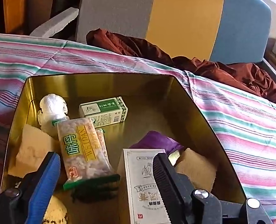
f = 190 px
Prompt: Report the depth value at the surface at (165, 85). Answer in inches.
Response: 14.7

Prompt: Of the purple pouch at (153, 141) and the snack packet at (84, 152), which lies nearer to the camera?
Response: snack packet

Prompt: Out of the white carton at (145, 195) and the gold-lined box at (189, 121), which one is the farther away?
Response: gold-lined box

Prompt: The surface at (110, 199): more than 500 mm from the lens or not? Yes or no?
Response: no

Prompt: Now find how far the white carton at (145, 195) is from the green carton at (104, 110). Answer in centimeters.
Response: 15.3

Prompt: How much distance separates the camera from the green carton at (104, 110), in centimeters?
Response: 28.4

